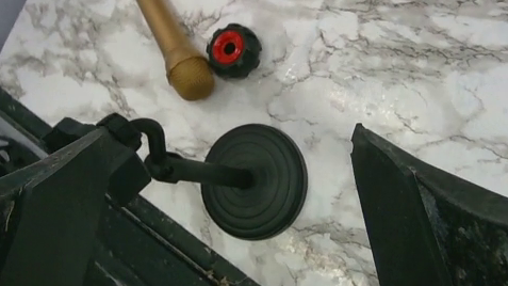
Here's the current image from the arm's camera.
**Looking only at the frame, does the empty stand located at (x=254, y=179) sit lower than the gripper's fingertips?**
Yes.

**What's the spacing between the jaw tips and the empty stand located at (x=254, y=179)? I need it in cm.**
26.2 cm.

